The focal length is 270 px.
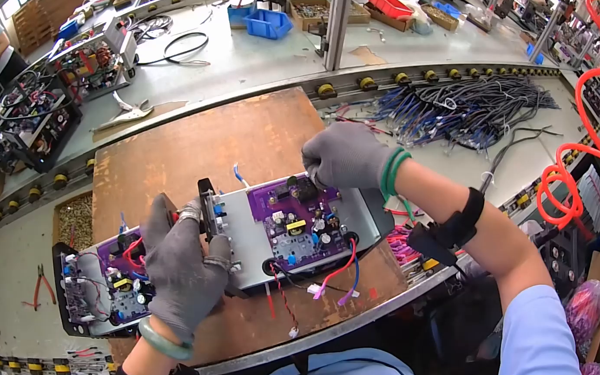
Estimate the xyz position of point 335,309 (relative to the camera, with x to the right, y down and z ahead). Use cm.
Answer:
(6.5, 22.3, 44.9)

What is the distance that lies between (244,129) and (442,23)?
116.3 centimetres

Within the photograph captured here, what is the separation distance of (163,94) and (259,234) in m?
0.579

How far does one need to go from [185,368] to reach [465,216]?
1.248 ft

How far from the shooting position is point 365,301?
454 mm

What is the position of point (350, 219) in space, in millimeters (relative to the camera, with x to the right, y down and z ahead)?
(78, 49, 402)

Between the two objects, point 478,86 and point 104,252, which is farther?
point 478,86

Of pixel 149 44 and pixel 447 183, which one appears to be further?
pixel 149 44

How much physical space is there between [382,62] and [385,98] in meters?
0.139

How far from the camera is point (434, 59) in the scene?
0.856 m

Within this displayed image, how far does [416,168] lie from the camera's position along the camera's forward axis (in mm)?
273

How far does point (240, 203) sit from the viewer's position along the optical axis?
400mm

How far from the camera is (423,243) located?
295 mm

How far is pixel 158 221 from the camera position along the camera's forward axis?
29.9 cm

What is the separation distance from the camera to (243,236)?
1.245ft

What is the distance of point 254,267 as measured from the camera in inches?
13.97

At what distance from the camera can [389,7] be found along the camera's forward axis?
0.882 m

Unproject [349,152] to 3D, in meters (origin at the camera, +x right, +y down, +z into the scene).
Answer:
(0.055, -0.039, 0.292)

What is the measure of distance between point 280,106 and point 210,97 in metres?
0.198

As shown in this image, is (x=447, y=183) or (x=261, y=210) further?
(x=261, y=210)

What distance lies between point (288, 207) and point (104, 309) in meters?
0.341

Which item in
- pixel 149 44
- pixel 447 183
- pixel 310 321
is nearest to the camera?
pixel 447 183

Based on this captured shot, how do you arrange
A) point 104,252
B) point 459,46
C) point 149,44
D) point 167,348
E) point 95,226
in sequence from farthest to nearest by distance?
point 459,46, point 149,44, point 95,226, point 104,252, point 167,348
